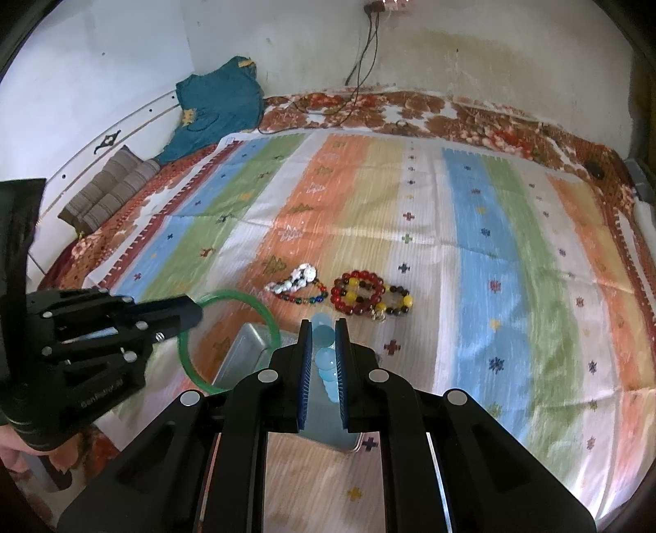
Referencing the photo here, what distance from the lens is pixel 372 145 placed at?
59.2 centimetres

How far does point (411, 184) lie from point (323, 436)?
1.491 feet

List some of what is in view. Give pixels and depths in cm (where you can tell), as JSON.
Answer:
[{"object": "tray", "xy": [241, 348], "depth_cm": 23.7}, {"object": "light blue bead bracelet", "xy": [323, 356]}, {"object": "striped cloth", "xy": [471, 245], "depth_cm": 35.1}, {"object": "floral sheet", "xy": [410, 107], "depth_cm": 70.8}, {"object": "bangle", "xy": [269, 315]}, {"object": "teal garment", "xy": [217, 103], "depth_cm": 78.7}]

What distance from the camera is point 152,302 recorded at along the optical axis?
0.436ft

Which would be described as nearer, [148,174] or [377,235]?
[377,235]

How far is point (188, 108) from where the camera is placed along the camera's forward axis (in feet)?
2.691

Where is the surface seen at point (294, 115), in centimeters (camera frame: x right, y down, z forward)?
(-11.9, -55.1, 78.6)

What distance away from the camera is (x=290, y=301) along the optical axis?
332 mm

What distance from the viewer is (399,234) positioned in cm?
38.0

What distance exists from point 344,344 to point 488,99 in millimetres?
1043

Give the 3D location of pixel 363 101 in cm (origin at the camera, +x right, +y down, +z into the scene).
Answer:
(13.3, -62.0, 78.0)

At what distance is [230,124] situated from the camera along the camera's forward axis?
760 mm

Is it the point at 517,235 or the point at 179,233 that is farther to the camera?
the point at 179,233

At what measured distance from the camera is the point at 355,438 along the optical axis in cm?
20.6

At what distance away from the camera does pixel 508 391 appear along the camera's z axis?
0.212 m

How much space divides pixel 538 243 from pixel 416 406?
18.25 inches

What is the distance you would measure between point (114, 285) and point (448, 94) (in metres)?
1.166

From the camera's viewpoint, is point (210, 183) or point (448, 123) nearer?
point (210, 183)
